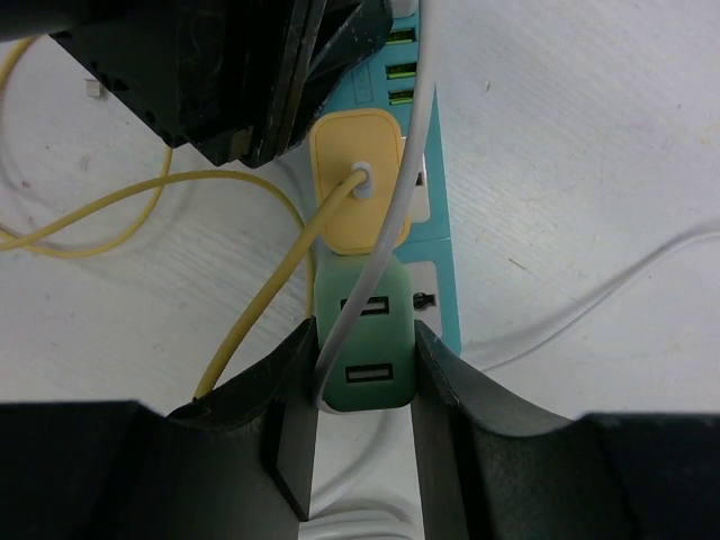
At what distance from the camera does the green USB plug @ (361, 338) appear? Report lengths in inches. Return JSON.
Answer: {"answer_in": 4.8}
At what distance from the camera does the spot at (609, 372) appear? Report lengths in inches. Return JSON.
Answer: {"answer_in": 8.7}
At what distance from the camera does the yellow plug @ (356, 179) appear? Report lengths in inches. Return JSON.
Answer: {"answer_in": 5.1}
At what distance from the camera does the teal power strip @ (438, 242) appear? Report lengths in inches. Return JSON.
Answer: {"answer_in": 6.1}
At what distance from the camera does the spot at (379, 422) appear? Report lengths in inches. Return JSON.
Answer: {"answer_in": 8.8}
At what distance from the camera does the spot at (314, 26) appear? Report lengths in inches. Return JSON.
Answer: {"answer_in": 3.4}
